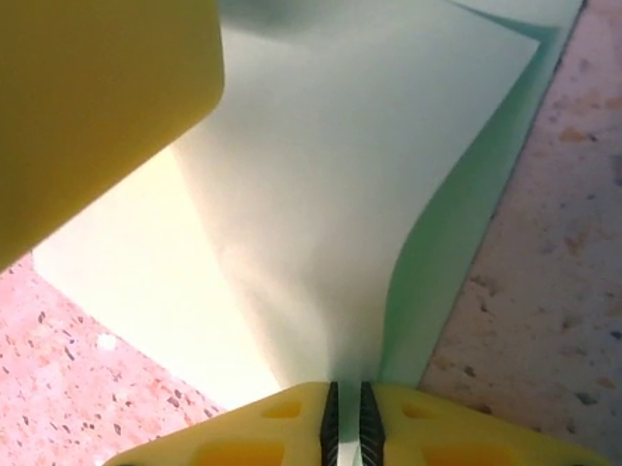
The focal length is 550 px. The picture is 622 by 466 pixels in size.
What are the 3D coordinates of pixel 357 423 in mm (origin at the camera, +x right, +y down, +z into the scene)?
(8, 33, 97)

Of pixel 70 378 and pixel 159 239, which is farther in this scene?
pixel 70 378

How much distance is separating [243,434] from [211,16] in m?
0.05

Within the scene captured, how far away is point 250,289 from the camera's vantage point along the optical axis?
100 mm

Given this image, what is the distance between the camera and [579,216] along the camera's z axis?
6.5cm

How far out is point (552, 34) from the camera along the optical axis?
0.06 meters

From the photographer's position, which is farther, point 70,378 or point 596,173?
point 70,378

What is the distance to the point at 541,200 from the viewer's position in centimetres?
6.6

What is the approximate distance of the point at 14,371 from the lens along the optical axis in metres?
0.17

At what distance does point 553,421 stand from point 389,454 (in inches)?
1.06

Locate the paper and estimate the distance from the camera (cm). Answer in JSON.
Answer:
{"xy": [341, 143], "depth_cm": 7.9}

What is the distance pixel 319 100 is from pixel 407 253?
0.03 metres

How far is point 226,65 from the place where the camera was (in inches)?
3.32

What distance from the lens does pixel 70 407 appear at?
0.15m

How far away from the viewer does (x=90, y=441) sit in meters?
0.16

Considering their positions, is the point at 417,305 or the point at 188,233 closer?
the point at 417,305

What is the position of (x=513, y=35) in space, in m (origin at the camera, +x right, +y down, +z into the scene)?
(0.023, -0.023, 0.061)

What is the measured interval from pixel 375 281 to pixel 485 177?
0.080ft
